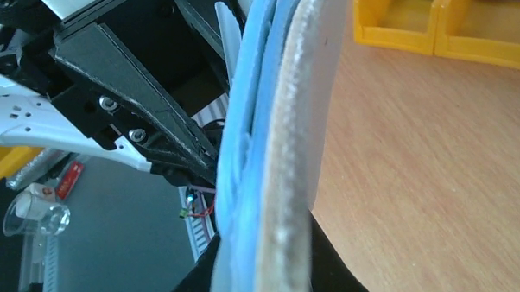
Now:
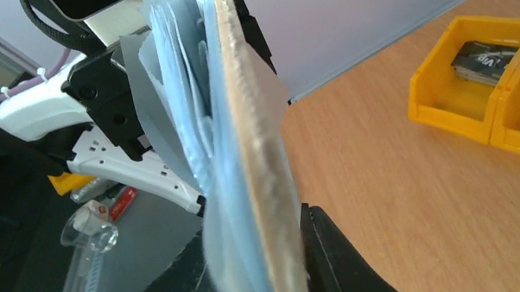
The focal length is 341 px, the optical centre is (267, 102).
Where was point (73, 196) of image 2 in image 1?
[10, 183]
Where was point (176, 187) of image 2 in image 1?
[122, 146]
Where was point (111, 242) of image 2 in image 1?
[64, 222]
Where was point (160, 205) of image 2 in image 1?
[111, 174]
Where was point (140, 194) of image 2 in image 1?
[86, 167]
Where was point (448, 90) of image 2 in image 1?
[390, 8]
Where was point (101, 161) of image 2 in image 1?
[27, 129]
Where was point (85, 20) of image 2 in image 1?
moved
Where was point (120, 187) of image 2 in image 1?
[63, 164]
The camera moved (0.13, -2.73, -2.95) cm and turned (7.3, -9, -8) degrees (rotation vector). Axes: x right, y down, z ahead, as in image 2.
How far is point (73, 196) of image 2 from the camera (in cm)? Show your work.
Same point in image 1: (10, 183)
Lens distortion: small
With the camera's turn undone = (10, 183) rotated by (-7.3, 9, 8) degrees = (69, 189)
Parallax in y = 189 - 196 = -7 px, too small to triangulate
Depth ~ 90.6 cm
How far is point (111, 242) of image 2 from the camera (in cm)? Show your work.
Same point in image 1: (64, 222)
Lens distortion: small
With the camera's turn undone = (64, 222) rotated by (-7.3, 9, 8) degrees = (107, 236)
Parallax in y = 236 - 242 = -6 px, too small to triangulate
Depth ~ 78.9 cm
